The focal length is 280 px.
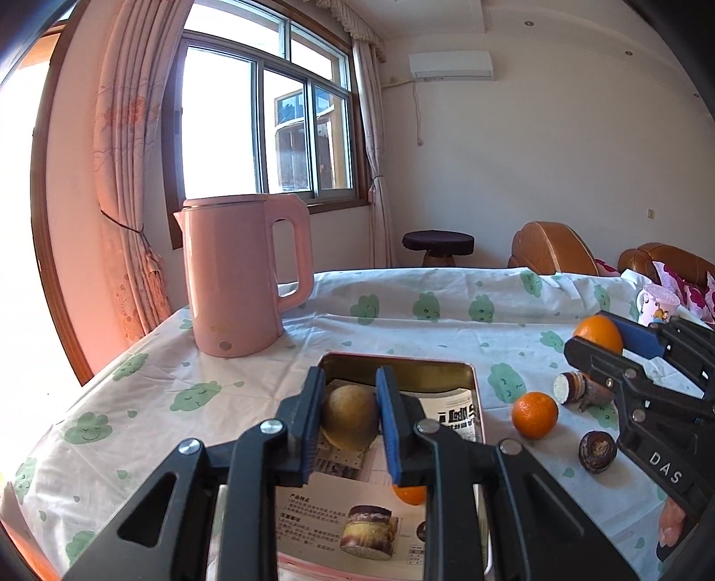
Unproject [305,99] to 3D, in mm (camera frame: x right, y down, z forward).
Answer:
(-309, -1440, 1496)

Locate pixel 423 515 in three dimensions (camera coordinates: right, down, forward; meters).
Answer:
(0.052, 0.147, 0.145)

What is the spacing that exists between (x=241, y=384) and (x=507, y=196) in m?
2.556

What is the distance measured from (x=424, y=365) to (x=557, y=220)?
2.571m

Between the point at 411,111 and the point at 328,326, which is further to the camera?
the point at 411,111

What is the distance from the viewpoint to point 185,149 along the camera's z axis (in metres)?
0.883

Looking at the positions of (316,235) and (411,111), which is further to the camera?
(411,111)

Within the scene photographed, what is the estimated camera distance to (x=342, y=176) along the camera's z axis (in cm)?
214.5

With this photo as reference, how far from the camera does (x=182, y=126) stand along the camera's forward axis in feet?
2.726

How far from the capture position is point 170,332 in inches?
14.56

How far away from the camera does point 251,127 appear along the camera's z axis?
118.8 centimetres

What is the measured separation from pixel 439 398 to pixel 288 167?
1695 mm

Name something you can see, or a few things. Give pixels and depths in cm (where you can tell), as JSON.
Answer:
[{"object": "brownish round fruit", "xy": [349, 418], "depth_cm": 9.5}, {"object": "pink kettle", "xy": [244, 277], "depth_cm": 33.5}, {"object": "dark round fruit", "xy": [598, 452]}, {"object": "cut purple-skinned root", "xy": [577, 389], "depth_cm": 20.2}, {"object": "orange", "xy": [409, 495], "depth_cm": 14.6}, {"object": "gold tin tray", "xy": [402, 373], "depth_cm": 26.3}]

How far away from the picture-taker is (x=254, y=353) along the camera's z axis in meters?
0.359

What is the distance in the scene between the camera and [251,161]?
4.138 feet

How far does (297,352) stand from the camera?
0.356 meters

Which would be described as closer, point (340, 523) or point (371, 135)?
point (340, 523)

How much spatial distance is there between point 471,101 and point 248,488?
9.259ft
